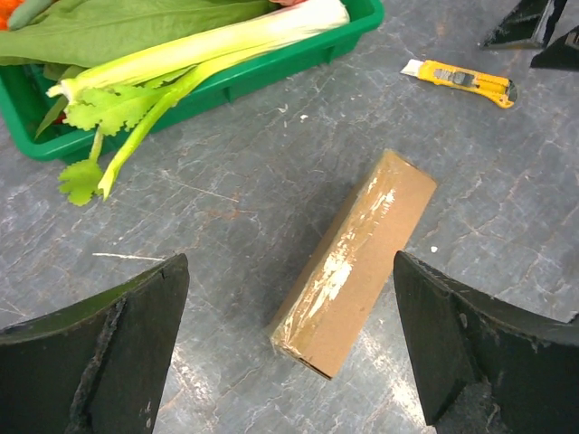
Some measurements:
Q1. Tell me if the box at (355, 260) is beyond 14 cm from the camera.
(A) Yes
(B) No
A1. A

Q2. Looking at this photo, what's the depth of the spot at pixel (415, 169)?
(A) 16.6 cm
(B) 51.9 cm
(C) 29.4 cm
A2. C

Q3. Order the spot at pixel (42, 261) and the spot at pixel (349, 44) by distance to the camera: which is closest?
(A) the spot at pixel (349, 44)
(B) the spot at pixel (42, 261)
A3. B

